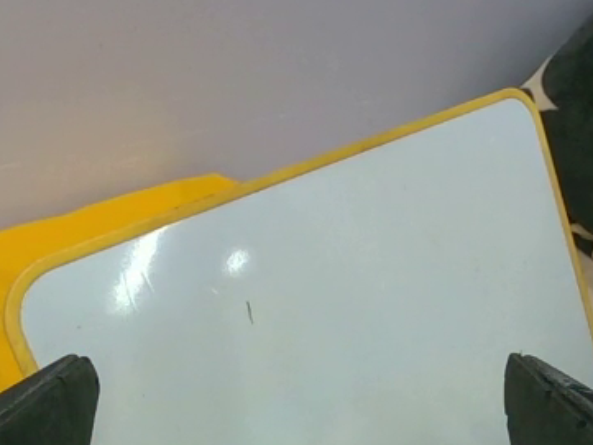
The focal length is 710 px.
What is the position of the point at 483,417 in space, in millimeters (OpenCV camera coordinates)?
(110, 115, 406)

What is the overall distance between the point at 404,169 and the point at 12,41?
1.226 feet

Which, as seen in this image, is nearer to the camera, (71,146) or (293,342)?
(293,342)

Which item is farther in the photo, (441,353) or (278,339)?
(441,353)

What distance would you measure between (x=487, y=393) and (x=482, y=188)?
121 millimetres

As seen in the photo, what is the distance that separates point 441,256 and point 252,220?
122 mm

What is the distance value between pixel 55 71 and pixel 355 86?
317mm

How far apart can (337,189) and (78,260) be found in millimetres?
136

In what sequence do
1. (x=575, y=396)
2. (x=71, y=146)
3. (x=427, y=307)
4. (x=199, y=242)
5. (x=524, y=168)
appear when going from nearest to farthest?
(x=575, y=396)
(x=199, y=242)
(x=427, y=307)
(x=524, y=168)
(x=71, y=146)

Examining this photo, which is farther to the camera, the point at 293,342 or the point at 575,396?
the point at 293,342

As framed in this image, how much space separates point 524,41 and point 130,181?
498 millimetres

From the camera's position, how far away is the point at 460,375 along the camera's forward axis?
39.8 cm

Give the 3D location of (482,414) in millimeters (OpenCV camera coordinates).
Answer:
(109, 113, 407)

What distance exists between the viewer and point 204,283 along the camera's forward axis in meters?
0.315

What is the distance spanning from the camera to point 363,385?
0.359m

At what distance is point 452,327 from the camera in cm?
39.8

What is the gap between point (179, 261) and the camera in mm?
310

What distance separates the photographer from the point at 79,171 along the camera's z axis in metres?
0.679

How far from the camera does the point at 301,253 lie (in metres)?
0.345

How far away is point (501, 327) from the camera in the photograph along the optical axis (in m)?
0.421

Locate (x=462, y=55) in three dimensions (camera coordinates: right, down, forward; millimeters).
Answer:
(190, -190, 830)

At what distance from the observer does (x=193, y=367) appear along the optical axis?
12.15 inches

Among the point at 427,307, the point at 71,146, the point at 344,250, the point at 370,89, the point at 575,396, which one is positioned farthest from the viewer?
the point at 370,89
